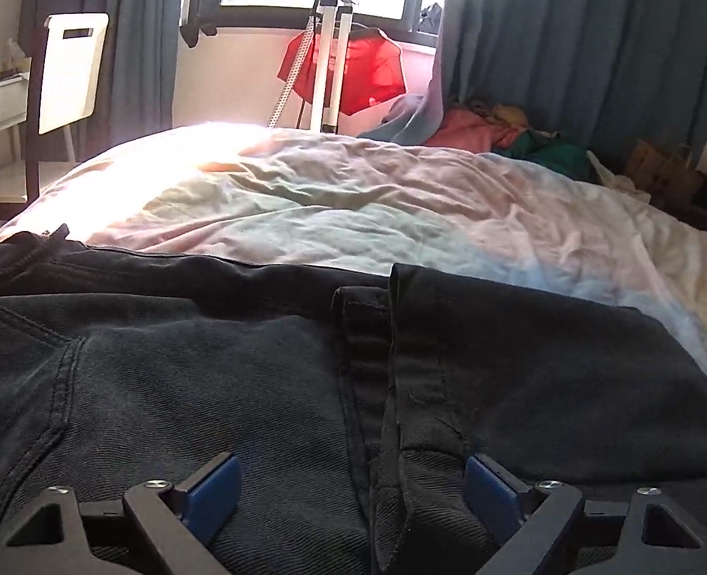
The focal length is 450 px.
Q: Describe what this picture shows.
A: A two-jawed gripper is held over a dark, partly folded garment on a bed with a pastel multicoloured cover, with a chair, curtains and a bright window behind.
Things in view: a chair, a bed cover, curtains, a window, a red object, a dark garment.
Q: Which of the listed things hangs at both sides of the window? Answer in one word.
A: Curtains
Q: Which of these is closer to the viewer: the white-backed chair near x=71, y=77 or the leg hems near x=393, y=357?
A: The leg hems
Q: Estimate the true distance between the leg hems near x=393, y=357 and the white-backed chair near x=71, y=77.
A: 1.406 m
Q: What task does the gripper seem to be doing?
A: Folding dark trousers
